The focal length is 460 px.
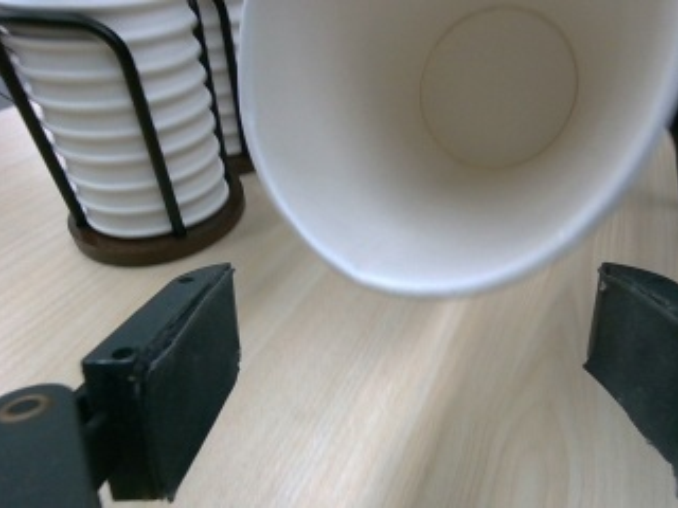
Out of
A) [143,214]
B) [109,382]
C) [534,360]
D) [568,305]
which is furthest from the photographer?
[143,214]

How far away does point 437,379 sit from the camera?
0.665ft

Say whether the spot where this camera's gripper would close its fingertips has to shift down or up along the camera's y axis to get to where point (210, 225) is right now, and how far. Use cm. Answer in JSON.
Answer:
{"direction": "up", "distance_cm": 2.5}

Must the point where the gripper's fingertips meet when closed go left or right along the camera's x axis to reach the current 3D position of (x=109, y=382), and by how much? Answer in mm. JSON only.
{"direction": "left", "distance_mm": 51}

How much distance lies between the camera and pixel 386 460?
0.17 meters

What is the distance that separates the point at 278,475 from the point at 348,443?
2.9 centimetres

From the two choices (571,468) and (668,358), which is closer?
(668,358)

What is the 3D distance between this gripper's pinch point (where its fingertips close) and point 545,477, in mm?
109

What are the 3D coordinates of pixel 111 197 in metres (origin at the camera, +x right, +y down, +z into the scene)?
(-0.122, -0.030, 0.258)

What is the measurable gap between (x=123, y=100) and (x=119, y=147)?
2.5 centimetres

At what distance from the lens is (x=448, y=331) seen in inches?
8.83

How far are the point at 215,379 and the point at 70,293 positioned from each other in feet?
0.69

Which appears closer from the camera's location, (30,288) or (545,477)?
(545,477)

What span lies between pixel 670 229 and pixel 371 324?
21.1cm

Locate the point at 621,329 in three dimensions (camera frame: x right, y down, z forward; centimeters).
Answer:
(5.4, 1.4, 8.3)

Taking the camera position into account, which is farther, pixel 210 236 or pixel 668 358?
pixel 210 236

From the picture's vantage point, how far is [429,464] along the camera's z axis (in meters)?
0.17

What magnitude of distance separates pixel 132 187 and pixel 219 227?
54mm

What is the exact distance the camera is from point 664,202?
0.30m

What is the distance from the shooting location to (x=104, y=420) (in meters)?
0.07

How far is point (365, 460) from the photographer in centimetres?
17.6

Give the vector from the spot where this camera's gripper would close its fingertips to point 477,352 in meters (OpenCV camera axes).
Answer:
(0.047, 0.039, 0.101)

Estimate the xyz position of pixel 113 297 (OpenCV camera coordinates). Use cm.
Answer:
(-12.0, 2.3, 25.6)

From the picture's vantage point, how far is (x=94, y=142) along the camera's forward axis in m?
0.24

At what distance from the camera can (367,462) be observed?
0.575 ft

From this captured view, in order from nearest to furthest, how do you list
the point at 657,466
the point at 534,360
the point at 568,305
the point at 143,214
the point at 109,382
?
1. the point at 109,382
2. the point at 657,466
3. the point at 534,360
4. the point at 568,305
5. the point at 143,214

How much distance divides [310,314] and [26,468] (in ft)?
0.61
